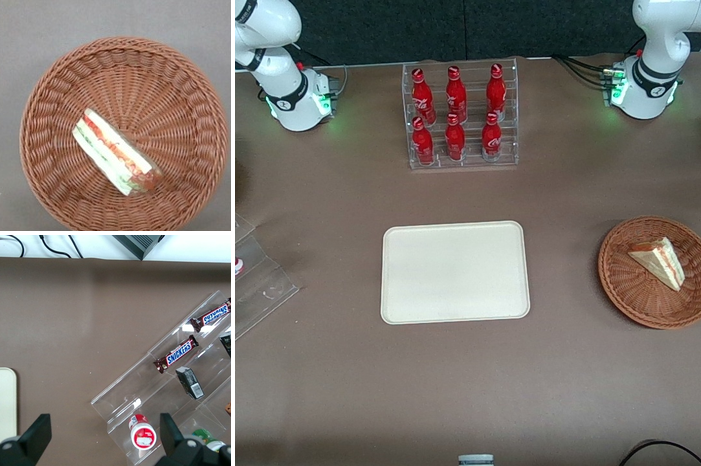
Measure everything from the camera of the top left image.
open gripper how much for the sandwich @ (118,152)? In inches, please. No need to be exact. -> Around 2 in.
What is the true 3D distance from the sandwich @ (118,152) to the basket @ (57,191)? In inches, please. No need to be exact. -> Around 5 in.
